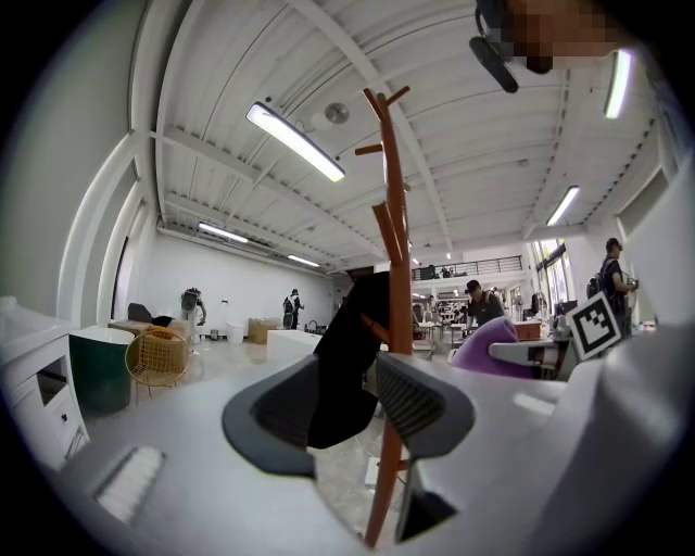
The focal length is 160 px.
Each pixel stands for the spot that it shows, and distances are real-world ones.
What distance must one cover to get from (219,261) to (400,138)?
447.0 centimetres

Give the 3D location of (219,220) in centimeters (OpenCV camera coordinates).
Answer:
(-266.0, -113.7, 274.7)

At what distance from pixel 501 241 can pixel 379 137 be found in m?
3.807

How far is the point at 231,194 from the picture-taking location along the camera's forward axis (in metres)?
2.304

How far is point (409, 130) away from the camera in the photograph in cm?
124.0

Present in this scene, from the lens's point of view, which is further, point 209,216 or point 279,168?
point 209,216

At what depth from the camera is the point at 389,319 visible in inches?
8.71

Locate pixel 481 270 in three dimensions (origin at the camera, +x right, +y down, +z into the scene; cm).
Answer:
(364.9, -15.1, 382.8)

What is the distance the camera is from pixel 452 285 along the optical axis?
416.1 cm

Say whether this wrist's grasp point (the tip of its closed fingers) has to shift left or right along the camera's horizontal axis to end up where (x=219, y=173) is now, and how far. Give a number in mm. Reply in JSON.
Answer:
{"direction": "left", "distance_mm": 1926}

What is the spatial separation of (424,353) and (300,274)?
437.2 centimetres

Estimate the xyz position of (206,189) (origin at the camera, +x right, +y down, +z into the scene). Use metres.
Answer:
(-2.442, -1.488, 2.072)

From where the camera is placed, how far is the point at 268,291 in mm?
4464

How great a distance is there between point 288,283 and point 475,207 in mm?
5027

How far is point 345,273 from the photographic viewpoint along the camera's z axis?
4844mm

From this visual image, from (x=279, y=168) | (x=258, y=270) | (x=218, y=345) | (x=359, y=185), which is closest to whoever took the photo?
(x=279, y=168)

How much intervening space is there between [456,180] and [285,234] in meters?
3.642

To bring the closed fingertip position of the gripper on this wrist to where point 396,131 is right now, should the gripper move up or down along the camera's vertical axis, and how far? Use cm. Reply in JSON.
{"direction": "up", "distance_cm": 156.9}

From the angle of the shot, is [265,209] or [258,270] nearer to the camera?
[265,209]

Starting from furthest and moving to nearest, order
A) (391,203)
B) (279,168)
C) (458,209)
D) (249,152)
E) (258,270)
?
(258,270) > (458,209) > (279,168) > (249,152) > (391,203)

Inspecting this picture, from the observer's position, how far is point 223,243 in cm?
347.9

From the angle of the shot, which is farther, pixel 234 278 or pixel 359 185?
pixel 234 278

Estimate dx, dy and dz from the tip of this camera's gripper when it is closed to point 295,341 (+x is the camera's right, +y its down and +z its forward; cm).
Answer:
(-85.4, 97.2, 229.2)

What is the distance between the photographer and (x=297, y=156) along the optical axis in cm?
171.5

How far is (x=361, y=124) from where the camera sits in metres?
1.297

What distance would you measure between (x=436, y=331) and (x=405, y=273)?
452.7 cm

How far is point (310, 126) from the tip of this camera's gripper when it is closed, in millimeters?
1773
